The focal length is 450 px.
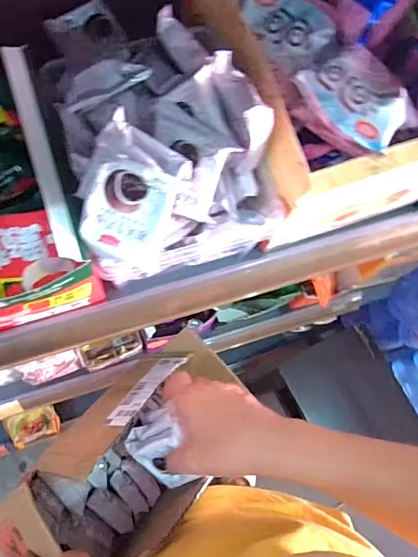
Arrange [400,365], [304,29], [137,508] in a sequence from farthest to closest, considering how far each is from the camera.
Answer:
[400,365]
[137,508]
[304,29]

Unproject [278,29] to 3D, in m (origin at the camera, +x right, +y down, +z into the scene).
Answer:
(0.055, -0.205, 0.424)

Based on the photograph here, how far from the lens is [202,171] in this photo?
354mm

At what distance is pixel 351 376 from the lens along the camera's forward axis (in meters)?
1.008

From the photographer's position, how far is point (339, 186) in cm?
38.5

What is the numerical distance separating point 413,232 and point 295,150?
20.6 centimetres

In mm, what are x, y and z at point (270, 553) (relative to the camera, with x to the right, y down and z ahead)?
(41, 184, 277)

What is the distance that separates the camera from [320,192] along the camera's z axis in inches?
15.41

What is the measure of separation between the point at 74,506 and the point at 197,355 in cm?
21.5

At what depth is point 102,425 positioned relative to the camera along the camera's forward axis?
1.309ft

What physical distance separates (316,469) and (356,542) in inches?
4.09

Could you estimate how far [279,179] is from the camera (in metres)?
0.387

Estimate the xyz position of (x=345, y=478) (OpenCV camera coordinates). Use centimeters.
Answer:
(10.4, 15.4, 33.1)

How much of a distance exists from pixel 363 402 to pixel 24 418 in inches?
30.99

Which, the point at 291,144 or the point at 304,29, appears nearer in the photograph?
the point at 291,144

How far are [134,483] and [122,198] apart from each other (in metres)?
0.332

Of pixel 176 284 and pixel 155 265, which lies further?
pixel 176 284

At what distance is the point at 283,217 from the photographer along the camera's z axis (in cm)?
39.2

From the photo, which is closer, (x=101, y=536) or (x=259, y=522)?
(x=259, y=522)

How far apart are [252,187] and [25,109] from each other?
0.191 metres

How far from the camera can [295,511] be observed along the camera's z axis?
0.393 metres

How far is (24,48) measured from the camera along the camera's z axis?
37.9 cm

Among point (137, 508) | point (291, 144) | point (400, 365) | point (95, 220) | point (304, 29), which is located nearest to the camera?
point (95, 220)
